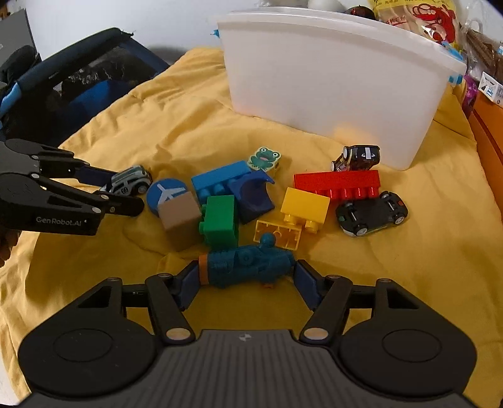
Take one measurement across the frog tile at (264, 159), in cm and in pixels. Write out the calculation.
True size ≈ 2.6 cm
Edges: (252, 155), (278, 165)
Apparent size = √((278 - 252)² + (165 - 155)²) = 28 px
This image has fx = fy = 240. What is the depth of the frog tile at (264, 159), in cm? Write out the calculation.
Distance = focal length × true size / apparent size = 240 × 2.6 / 28 = 22.3 cm
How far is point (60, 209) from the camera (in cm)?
10.8
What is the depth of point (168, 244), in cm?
17.9
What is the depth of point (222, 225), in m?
0.153
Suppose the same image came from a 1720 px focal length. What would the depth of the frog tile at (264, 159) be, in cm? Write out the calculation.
Distance = focal length × true size / apparent size = 1720 × 2.6 / 28 = 159.7 cm
